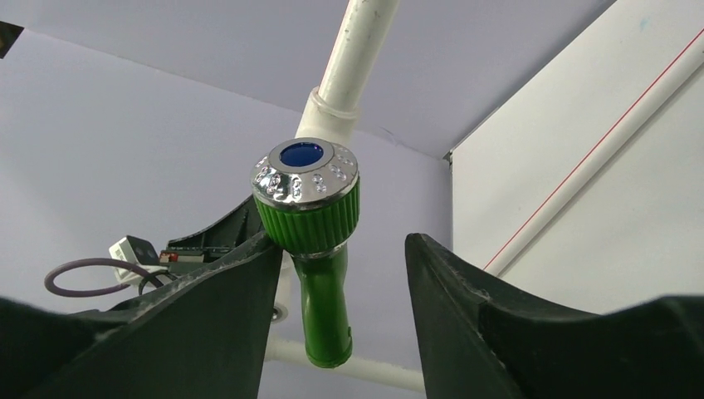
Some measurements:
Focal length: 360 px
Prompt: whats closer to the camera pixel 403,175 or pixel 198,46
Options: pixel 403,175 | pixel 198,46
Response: pixel 198,46

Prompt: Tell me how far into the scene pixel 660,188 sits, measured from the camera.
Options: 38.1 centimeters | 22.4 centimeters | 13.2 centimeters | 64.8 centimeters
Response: 38.1 centimeters

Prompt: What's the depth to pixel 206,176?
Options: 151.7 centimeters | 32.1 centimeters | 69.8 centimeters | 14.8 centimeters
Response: 69.8 centimeters

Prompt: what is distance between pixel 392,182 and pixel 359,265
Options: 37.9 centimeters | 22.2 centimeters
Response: 22.2 centimeters

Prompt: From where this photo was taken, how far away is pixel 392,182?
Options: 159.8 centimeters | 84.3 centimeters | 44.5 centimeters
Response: 84.3 centimeters

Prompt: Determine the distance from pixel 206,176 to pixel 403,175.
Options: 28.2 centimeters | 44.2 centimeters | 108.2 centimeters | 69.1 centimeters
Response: 44.2 centimeters

